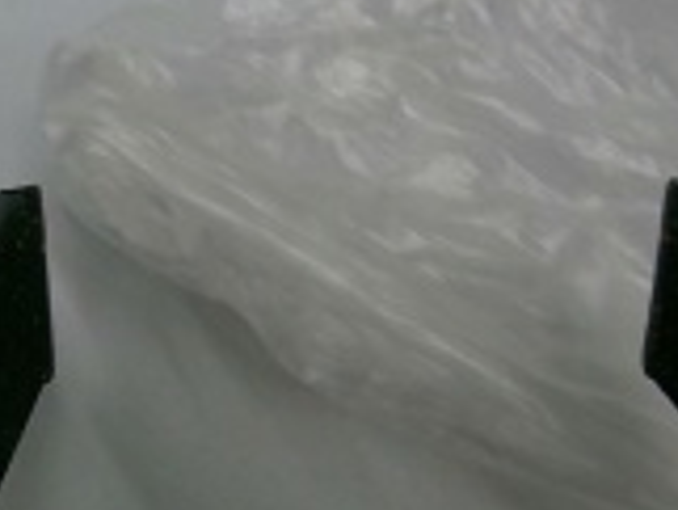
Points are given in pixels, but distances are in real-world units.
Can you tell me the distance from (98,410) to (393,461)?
3.7 cm

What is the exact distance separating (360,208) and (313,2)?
0.034 m

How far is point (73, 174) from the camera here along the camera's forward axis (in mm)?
124

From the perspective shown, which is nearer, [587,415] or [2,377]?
[2,377]

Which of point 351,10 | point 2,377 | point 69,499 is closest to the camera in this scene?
point 2,377

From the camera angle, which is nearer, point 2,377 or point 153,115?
point 2,377

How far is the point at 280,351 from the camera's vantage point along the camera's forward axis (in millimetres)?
121

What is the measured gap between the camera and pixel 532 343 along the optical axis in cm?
12.4

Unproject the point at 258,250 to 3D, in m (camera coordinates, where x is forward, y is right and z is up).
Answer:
(0.124, -0.011, 0.001)

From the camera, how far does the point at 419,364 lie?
0.400ft

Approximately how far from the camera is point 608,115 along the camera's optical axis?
13.6 cm

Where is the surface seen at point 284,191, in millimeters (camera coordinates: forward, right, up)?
(127, -8, 9)

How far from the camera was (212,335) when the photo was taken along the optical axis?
0.120 m

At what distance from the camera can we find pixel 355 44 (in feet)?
0.443

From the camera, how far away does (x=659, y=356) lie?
0.366 feet

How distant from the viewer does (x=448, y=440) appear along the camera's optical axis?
0.392ft

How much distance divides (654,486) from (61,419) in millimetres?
74

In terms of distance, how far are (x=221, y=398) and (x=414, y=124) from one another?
0.156 feet

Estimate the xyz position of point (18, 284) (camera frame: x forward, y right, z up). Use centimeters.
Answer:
(8.3, -3.0, -0.3)

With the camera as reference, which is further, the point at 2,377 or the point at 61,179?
the point at 61,179

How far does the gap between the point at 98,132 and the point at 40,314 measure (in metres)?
0.035

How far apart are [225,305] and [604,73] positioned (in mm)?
66

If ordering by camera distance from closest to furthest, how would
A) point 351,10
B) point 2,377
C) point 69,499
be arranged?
point 2,377 → point 69,499 → point 351,10
